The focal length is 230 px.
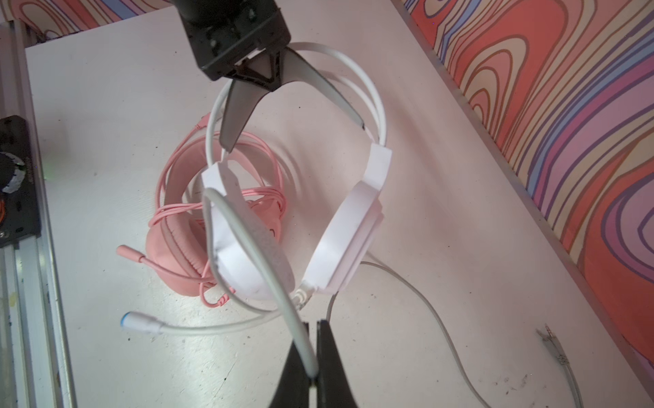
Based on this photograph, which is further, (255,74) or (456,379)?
(456,379)

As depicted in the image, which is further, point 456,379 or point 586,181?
point 586,181

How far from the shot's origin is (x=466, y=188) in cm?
38.8

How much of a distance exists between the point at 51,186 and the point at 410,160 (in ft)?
1.914

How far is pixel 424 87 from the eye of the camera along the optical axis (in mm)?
439

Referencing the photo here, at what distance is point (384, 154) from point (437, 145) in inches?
10.77

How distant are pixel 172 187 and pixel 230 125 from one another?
15.4 cm

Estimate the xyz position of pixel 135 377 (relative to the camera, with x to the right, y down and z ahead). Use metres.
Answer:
(-0.234, 0.215, 0.299)

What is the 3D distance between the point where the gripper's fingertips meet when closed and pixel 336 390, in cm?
3.5

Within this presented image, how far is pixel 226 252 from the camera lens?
0.169 m

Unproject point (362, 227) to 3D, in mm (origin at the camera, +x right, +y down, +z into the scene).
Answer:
(36, 17, 168)

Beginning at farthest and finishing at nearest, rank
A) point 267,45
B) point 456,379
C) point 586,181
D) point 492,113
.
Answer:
point 492,113, point 586,181, point 456,379, point 267,45

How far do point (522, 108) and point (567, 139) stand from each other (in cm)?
7.6

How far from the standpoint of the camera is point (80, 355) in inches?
11.94

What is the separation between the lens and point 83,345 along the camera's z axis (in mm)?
306

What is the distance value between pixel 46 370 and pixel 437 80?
743 mm

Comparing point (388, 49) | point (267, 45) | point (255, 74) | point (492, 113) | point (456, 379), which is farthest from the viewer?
point (388, 49)

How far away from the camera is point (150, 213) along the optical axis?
0.355m

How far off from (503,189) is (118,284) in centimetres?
62.1

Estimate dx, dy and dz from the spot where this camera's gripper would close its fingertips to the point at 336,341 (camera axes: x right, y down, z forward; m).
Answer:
(0.032, 0.131, 0.225)

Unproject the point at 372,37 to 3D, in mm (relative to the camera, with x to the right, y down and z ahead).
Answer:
(119, -315, 465)

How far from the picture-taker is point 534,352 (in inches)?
12.85

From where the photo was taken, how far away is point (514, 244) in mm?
366

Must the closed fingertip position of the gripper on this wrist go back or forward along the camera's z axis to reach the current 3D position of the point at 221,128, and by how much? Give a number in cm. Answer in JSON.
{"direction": "forward", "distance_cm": 14.3}

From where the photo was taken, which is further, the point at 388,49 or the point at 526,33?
the point at 388,49

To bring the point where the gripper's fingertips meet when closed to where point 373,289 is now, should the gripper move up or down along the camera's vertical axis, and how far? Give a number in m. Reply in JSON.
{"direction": "down", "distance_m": 0.069}

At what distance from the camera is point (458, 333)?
0.328 meters
